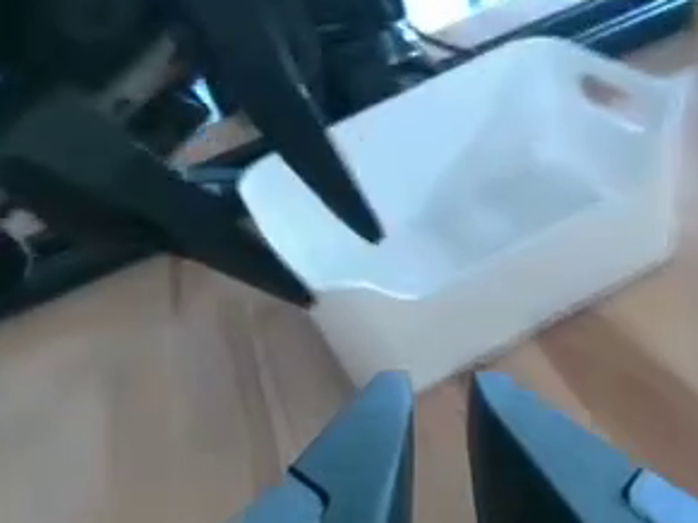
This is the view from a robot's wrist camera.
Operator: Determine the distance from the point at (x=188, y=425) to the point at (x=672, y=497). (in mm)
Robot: The distance from the point at (x=188, y=425) to the point at (x=672, y=497) is 360mm.
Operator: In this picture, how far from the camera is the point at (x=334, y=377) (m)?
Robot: The distance from the camera to the point at (x=334, y=377) is 0.396m.
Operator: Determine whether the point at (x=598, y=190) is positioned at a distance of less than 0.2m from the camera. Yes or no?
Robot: no
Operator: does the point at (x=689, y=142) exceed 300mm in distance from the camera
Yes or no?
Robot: yes
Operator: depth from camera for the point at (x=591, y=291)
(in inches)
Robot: The distance from the camera to the point at (x=591, y=291) is 14.6in.
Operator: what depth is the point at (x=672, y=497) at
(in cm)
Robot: Along the camera's viewing axis, the point at (x=672, y=497) is 6.7cm out.
